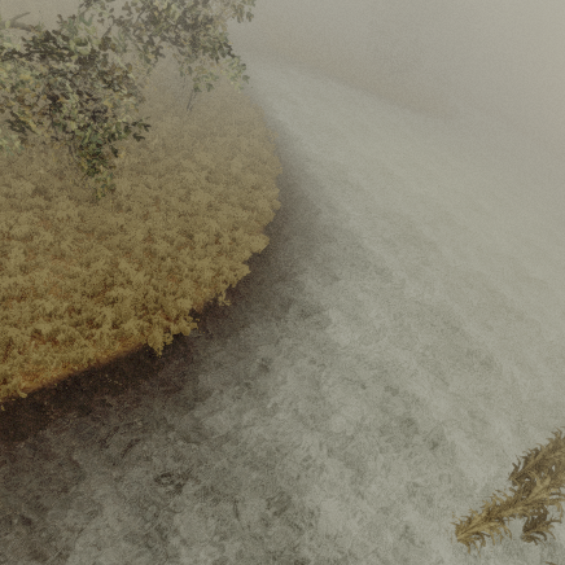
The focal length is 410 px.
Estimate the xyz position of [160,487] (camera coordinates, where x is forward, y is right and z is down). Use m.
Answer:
(8.37, -2.34, 3.89)

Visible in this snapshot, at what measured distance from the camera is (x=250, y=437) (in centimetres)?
981

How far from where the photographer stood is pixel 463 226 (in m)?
24.8

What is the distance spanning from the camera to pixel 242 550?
8222mm

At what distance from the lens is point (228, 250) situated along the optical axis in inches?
546

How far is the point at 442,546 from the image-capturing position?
9.84 m

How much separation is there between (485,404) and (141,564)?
1105 centimetres

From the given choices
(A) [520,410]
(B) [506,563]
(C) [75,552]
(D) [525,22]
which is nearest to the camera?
(C) [75,552]

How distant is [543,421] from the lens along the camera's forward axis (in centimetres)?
1439

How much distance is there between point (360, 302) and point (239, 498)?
815cm

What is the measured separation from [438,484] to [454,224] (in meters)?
17.1

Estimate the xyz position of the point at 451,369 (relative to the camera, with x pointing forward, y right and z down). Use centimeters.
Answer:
(1443, 581, 293)

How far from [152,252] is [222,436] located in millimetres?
5858

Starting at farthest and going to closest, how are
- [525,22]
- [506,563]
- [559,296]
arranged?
[525,22]
[559,296]
[506,563]

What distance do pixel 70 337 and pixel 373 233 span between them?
13781 millimetres

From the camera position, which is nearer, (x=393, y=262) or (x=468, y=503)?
(x=468, y=503)

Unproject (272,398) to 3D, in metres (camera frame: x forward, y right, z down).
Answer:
(10.75, -0.24, 2.87)

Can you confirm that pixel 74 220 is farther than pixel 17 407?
Yes

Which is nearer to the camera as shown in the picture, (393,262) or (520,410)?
(520,410)

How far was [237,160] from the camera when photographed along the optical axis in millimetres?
18563

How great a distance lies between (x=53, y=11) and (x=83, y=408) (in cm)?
2529

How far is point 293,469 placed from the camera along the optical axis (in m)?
9.69

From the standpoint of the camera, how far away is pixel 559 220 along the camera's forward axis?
33.8m
